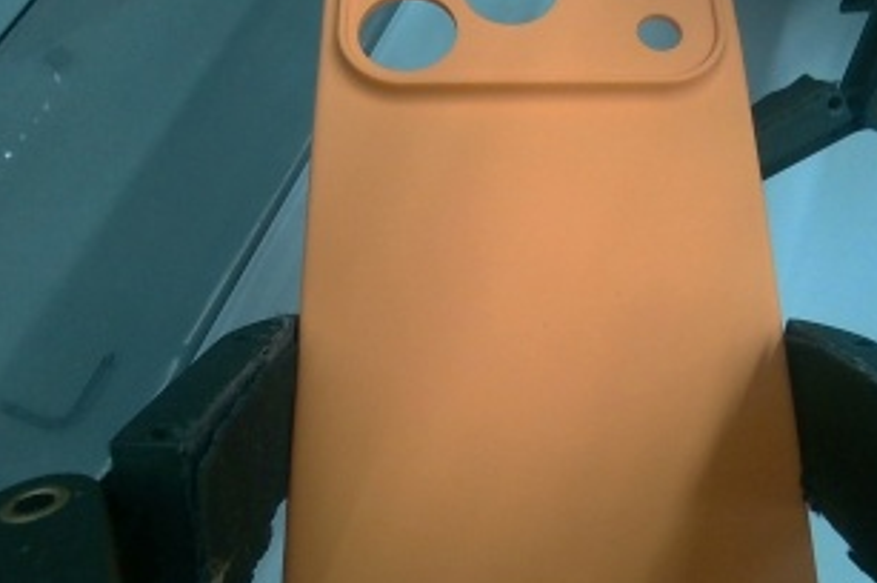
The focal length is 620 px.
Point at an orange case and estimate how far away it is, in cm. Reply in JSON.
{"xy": [547, 507], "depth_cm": 7.9}
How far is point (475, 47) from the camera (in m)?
0.096
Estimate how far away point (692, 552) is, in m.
0.077
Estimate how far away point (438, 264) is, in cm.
8.7
